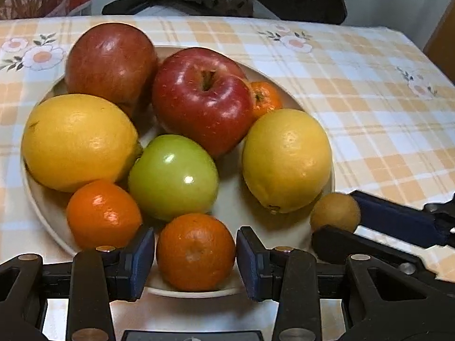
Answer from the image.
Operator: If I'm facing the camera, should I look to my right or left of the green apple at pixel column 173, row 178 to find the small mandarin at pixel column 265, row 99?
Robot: left
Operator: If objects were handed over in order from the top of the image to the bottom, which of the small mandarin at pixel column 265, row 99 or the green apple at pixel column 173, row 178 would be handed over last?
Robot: the green apple
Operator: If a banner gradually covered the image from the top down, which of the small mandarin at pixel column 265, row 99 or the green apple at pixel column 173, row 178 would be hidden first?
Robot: the small mandarin
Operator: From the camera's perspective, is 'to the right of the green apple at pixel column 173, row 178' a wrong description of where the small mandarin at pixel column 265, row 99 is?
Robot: no
